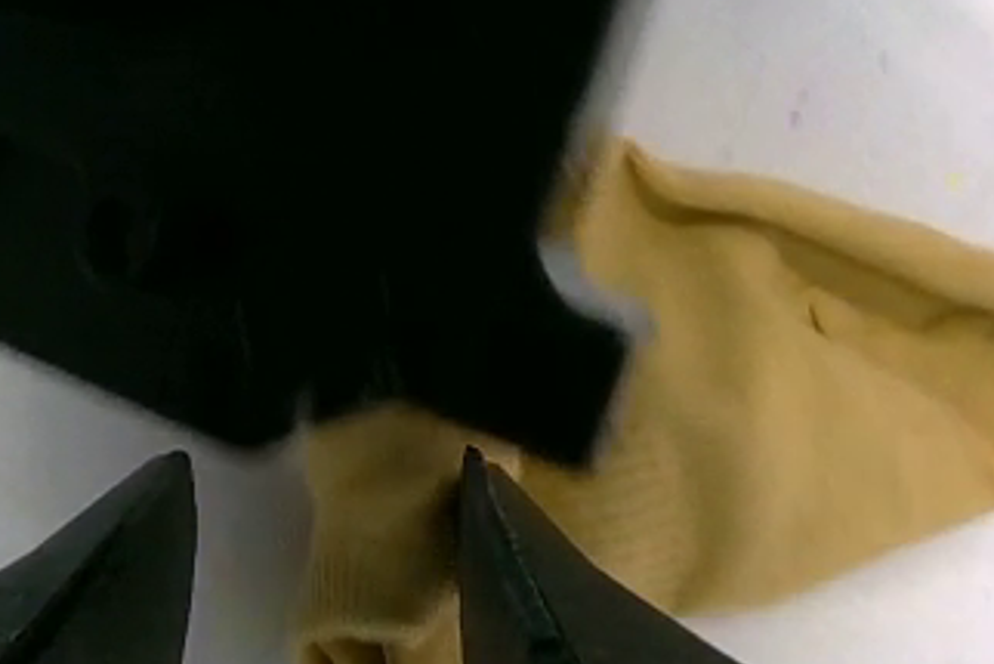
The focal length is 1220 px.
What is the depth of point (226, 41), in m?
0.07
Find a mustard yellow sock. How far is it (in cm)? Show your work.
Position in the image: (856, 378)
Edges: (599, 160), (730, 608)
Size in pixels = sqrt((730 - 599)**2 + (608 - 160)**2) = 467 px
True size ~ 6.7 cm
Distance from the camera = focal length * true size / size in pixels = 1220 * 6.7 / 467 = 17.5 cm
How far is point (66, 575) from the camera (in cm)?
10.3
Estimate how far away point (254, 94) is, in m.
0.07
